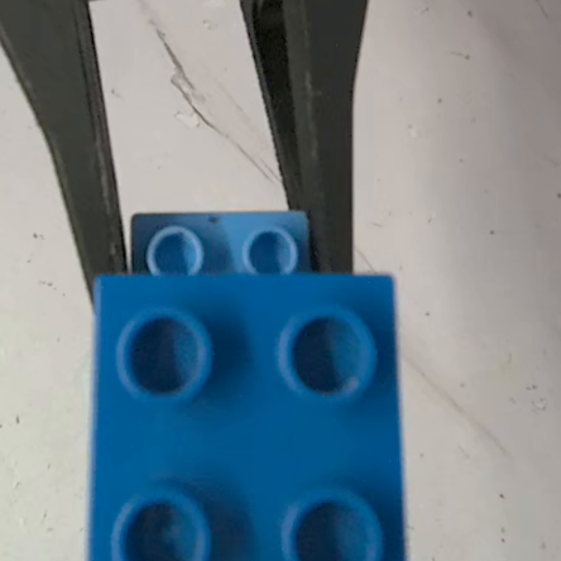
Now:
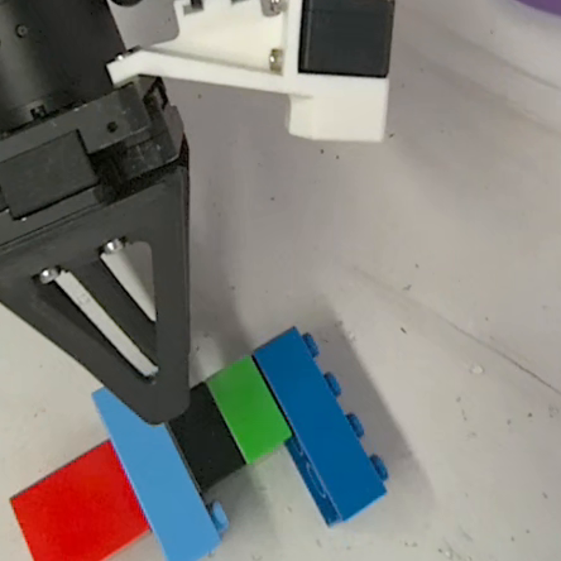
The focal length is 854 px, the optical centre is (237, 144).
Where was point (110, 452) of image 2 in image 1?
hidden
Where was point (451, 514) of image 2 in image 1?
out of view
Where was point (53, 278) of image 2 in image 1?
hidden
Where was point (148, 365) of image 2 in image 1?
hidden
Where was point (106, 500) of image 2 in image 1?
hidden
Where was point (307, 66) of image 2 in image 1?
moved
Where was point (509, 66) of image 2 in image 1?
out of view
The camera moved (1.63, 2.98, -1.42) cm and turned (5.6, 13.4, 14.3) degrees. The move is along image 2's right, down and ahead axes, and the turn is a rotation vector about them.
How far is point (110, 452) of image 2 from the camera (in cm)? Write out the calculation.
Same point in image 1: hidden, so can't triangulate
Depth by eye ≈ 31.1 cm
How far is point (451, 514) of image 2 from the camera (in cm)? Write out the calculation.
Same point in image 1: out of view, so can't triangulate
Depth by eye ≈ 33.0 cm
